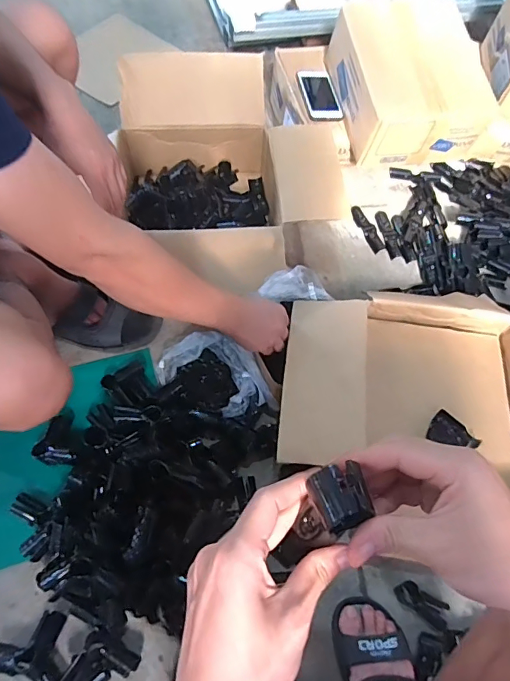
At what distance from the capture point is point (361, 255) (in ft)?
3.437

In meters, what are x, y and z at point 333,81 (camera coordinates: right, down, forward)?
(0.178, -0.584, 1.076)

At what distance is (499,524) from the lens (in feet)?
0.850

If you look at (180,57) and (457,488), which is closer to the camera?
(457,488)

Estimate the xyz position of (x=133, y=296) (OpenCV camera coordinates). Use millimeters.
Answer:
(-155, -55, 598)

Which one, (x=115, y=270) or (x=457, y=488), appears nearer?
(x=457, y=488)

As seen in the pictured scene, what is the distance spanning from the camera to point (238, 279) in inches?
34.28

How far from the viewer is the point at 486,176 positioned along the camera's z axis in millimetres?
1135

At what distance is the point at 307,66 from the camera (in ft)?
3.675

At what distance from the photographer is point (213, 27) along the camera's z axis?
1.363m

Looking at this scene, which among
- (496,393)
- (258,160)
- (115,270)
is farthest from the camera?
(258,160)

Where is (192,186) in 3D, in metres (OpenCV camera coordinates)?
(-0.133, -0.327, 1.012)

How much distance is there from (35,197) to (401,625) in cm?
76.4

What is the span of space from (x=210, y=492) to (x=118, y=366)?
30.6cm

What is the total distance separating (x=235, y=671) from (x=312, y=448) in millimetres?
496

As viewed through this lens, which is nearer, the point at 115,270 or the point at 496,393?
the point at 115,270

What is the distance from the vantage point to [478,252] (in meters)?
1.009

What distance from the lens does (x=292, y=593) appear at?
0.882 feet

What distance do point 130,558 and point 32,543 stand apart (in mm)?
158

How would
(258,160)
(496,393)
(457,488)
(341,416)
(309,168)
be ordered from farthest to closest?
1. (258,160)
2. (309,168)
3. (496,393)
4. (341,416)
5. (457,488)

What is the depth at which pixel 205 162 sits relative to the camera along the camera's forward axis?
1076 mm

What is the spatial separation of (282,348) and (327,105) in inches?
25.23

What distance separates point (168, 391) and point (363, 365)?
0.350 metres
